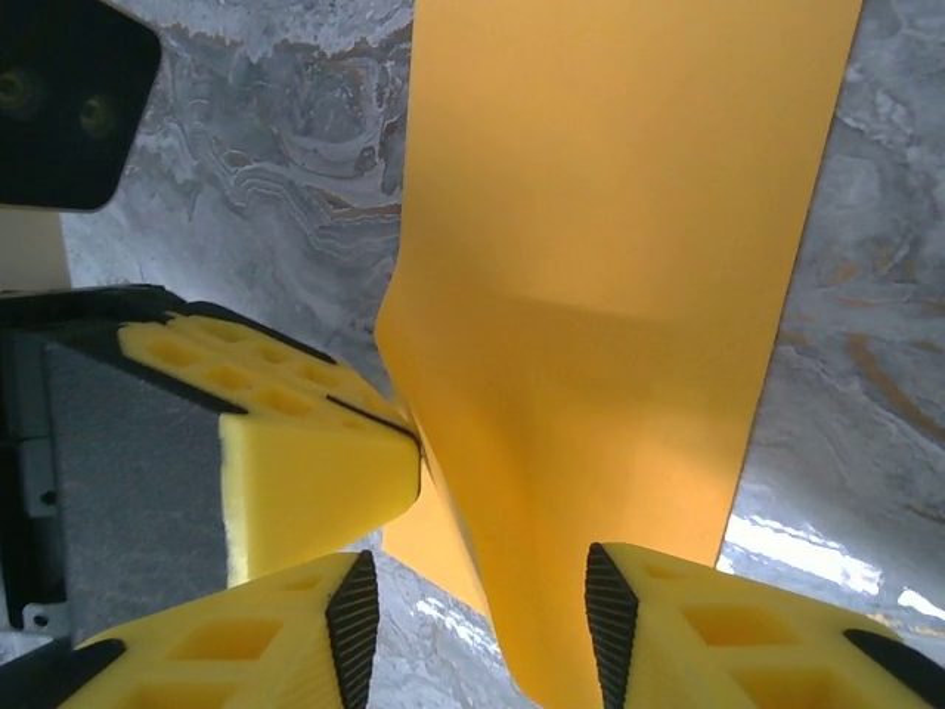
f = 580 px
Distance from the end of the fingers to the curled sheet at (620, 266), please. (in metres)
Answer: Approximately 0.066 m.
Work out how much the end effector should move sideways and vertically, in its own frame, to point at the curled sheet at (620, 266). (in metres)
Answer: Right: 0.029 m / up: 0.038 m.
